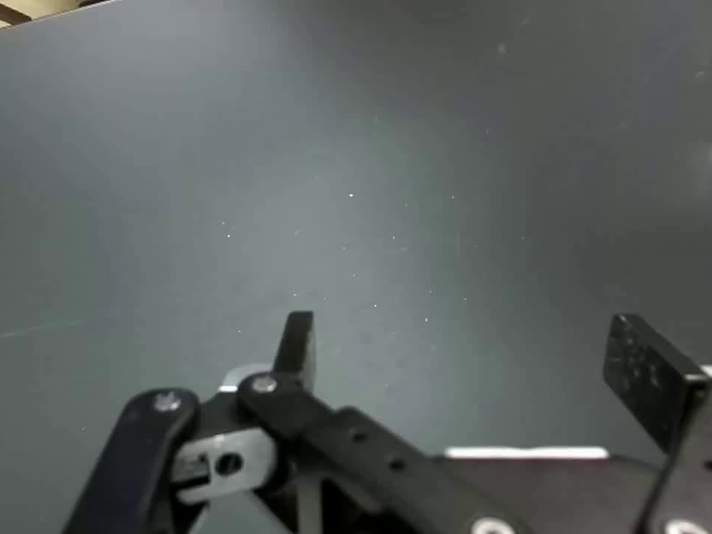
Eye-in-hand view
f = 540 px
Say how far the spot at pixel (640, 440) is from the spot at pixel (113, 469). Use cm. 69.6
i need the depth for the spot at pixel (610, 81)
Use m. 0.526
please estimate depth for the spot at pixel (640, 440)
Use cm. 64.7
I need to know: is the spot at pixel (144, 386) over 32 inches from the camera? nope
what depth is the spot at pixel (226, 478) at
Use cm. 11.5
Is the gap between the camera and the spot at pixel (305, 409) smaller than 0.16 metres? yep
